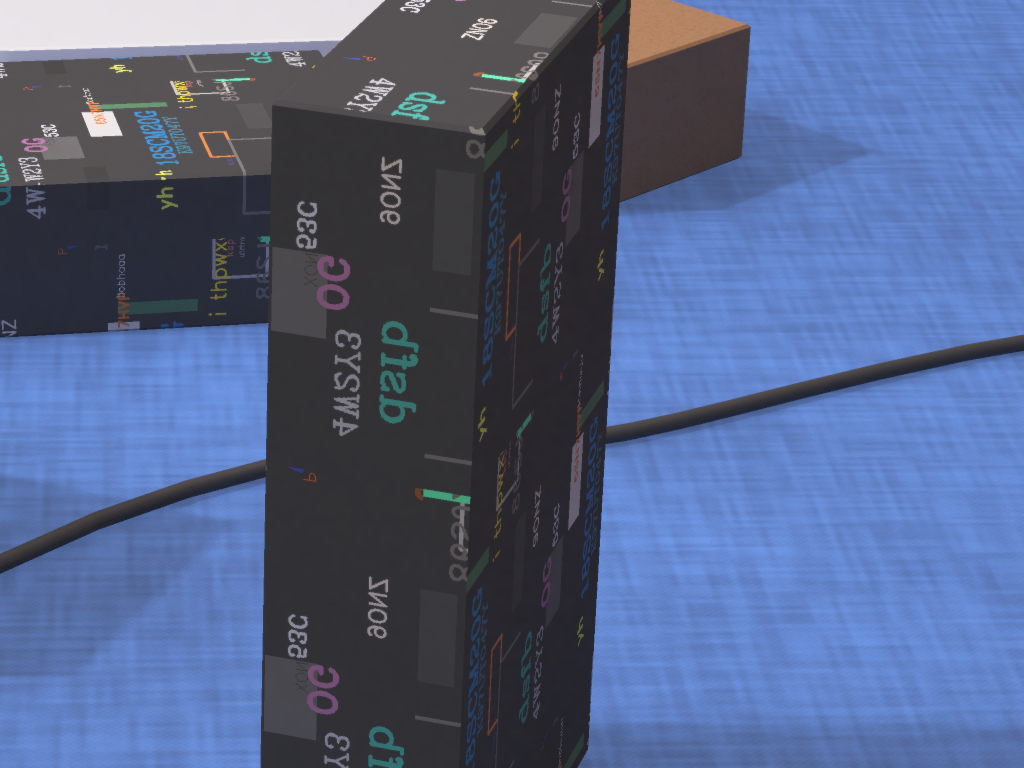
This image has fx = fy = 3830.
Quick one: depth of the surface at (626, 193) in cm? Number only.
102.5
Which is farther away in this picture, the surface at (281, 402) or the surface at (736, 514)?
surface at (736, 514)
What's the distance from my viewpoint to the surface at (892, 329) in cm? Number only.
95.3
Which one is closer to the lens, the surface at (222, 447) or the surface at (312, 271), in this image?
surface at (312, 271)
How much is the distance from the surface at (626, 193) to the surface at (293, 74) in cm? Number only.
9.9
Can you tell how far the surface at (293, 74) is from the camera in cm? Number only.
98.8
